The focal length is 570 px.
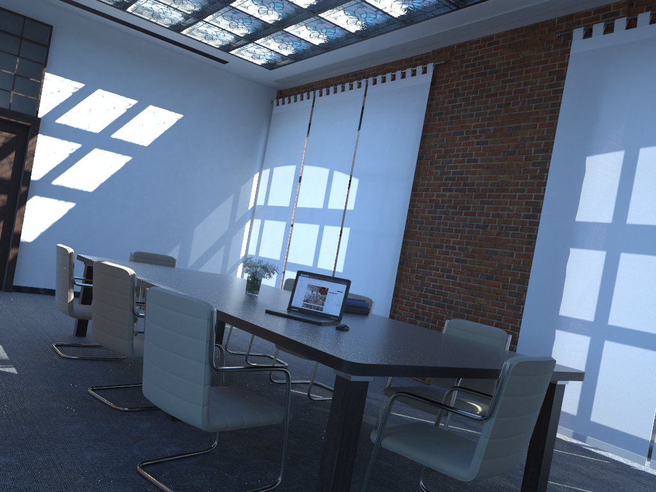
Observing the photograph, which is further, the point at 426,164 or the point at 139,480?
the point at 426,164

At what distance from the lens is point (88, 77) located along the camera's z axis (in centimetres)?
818

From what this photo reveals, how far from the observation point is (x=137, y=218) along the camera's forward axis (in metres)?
8.83

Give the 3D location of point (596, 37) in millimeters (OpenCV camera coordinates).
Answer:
(2491, -2143, 5261)

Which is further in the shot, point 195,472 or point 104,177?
point 104,177

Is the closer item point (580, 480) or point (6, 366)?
point (580, 480)

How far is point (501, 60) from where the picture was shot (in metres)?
6.19

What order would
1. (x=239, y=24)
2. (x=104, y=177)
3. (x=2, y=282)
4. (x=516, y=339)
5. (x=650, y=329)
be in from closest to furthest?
1. (x=650, y=329)
2. (x=516, y=339)
3. (x=239, y=24)
4. (x=2, y=282)
5. (x=104, y=177)

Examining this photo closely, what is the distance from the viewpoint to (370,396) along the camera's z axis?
535 cm

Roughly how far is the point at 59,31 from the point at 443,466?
803 cm

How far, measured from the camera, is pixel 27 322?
19.6 feet

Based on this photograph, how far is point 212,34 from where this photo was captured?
7.93m

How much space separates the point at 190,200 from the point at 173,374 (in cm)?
710

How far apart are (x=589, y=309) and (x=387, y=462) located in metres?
2.53

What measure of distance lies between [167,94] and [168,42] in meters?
1.07

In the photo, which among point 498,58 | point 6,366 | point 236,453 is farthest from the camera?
point 498,58

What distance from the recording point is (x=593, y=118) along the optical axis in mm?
5182

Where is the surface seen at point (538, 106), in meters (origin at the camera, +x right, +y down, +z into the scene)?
(2.13, -1.64, 5.75)

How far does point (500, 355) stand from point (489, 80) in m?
4.01

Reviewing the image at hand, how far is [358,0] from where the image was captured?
613 centimetres

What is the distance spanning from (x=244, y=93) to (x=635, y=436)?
25.4 feet

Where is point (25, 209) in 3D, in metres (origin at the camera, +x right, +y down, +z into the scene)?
(-4.17, -0.82, 7.82)

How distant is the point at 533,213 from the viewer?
5.63 meters
